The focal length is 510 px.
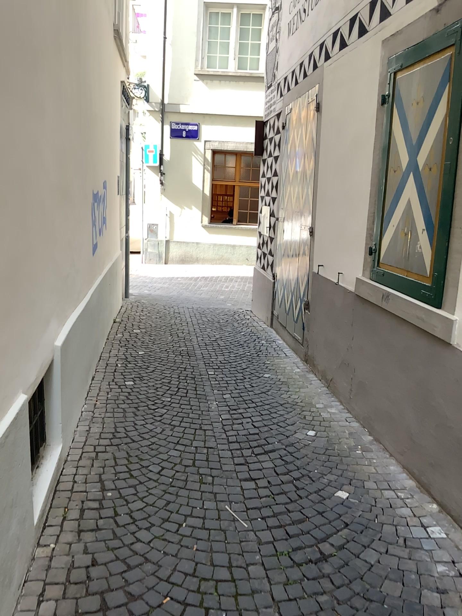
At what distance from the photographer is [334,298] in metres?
4.40

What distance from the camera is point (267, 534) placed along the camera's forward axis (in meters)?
2.54

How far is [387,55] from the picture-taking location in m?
3.42

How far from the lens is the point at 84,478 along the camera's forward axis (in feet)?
9.43

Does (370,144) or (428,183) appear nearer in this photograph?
(428,183)

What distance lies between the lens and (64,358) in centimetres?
306

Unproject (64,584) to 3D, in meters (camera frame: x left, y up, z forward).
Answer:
(0.67, -1.15, 2.08)

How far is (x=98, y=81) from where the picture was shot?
4652 mm

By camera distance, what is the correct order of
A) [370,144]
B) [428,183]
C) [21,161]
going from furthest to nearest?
[370,144], [428,183], [21,161]

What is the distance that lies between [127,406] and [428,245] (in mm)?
2452

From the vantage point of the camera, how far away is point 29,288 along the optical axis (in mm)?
2195

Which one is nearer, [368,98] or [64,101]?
[64,101]

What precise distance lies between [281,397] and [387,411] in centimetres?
115

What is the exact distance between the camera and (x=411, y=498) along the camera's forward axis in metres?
2.87

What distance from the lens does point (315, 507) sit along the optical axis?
277cm

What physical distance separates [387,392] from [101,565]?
82.2 inches

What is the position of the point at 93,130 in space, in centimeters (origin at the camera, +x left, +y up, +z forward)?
(119, 149, 446)

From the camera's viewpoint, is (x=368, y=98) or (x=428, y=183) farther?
(x=368, y=98)

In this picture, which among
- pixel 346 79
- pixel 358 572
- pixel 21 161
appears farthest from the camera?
pixel 346 79

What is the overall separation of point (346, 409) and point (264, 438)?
87 centimetres

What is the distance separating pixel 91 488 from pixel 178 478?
495 millimetres

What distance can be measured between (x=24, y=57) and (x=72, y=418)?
218 cm

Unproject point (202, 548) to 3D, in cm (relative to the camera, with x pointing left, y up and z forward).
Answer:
(13, -116, 239)
